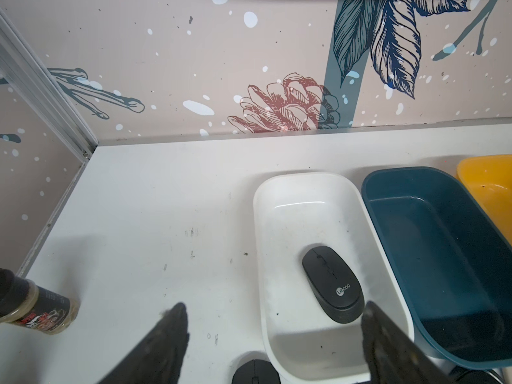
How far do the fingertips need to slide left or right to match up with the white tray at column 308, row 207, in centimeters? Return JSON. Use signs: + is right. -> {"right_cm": 6.3}
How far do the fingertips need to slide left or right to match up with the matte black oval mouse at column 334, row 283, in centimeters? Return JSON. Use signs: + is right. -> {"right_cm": 8.0}
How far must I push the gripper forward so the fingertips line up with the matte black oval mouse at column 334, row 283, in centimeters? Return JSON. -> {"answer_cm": 14.0}
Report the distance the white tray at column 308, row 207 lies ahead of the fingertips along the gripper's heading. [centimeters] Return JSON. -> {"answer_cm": 26.9}
